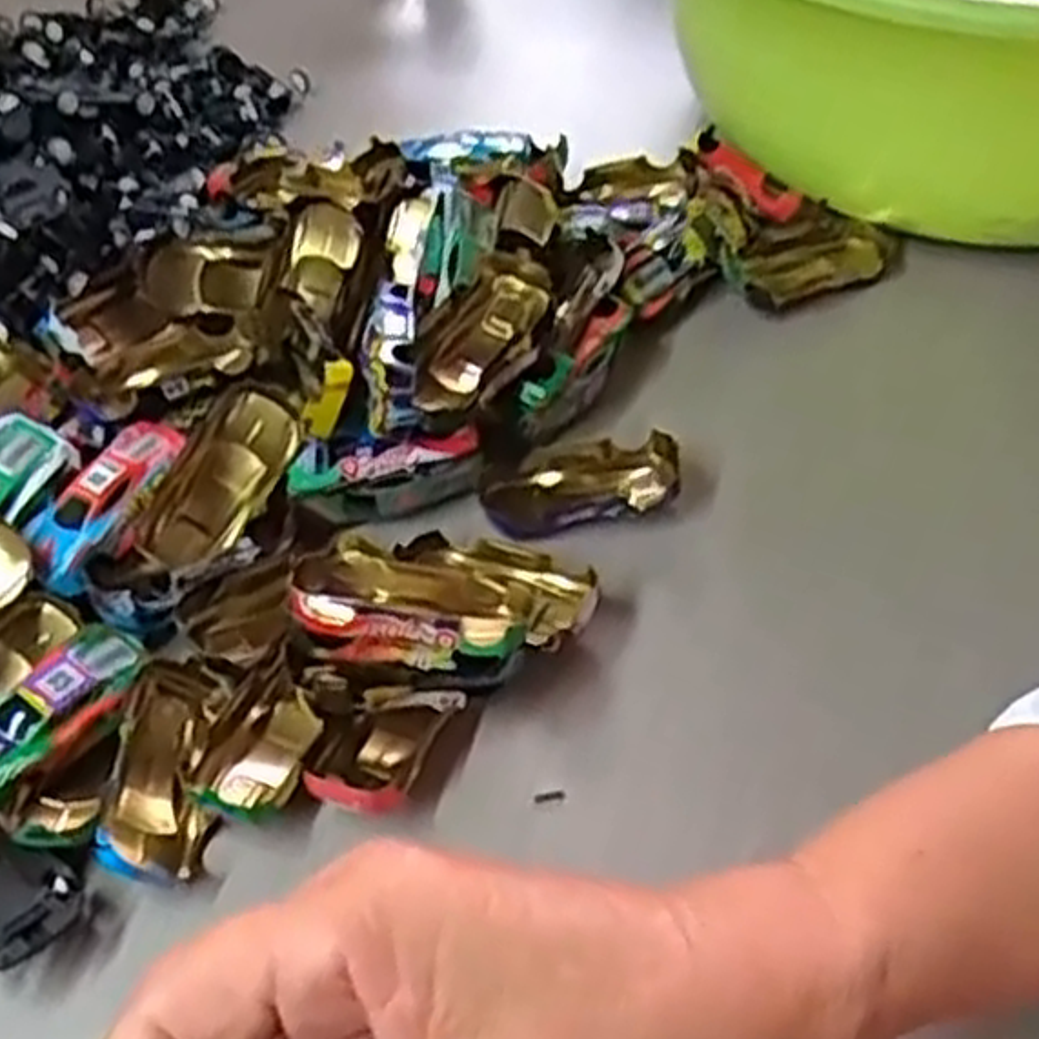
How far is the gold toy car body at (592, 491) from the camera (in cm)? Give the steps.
Edge pixels: (481, 506), (681, 463)
True size ≈ 6.6 cm
Size in the image = sqrt((681 - 481)^2 + (506 - 463)^2) = 205 px
Focal length ≈ 1280 px
Distance from the camera = focal length * true size / size in the image = 1280 * 6.6 / 205 = 41.2 cm
